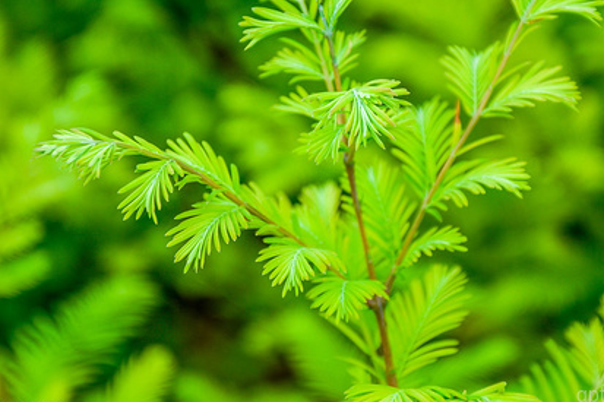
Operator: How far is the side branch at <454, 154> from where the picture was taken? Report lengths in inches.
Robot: It's about 11.3 inches away.
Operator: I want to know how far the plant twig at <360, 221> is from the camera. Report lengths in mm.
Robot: Maybe 285 millimetres.
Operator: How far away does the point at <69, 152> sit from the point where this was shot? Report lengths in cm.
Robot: 26.1 centimetres or so.
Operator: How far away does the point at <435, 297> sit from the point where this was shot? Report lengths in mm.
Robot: Its depth is about 311 millimetres.
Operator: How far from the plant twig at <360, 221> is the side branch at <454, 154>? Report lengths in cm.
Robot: Looks like 3.7 centimetres.
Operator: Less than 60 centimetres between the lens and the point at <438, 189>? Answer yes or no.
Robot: yes
